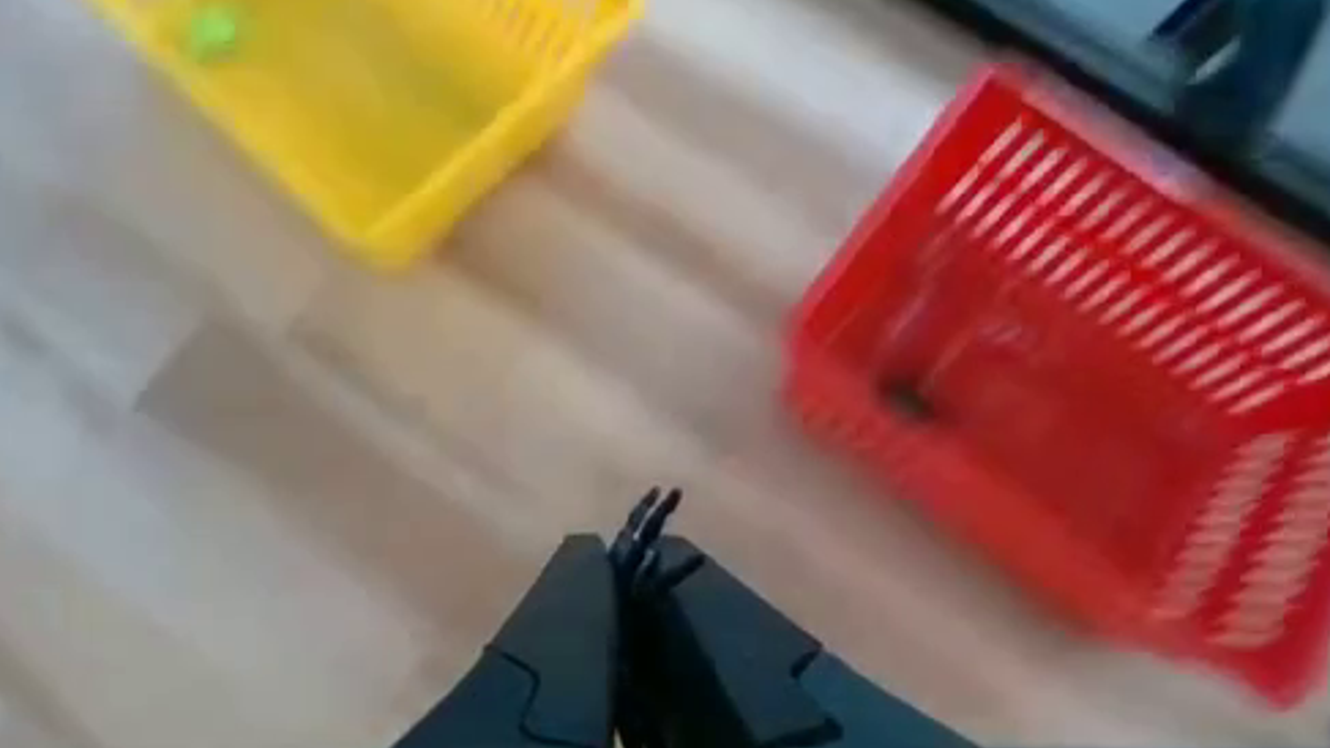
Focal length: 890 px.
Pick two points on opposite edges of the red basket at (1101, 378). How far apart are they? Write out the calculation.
Physical size ≈ 11.7 cm
Edges: (1006, 566), (1252, 222)
Size in the image = √((1252 - 1006)² + (566 - 222)²) = 423 px
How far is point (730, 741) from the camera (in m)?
0.07
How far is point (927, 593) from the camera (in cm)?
26.9
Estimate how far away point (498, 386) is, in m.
0.28
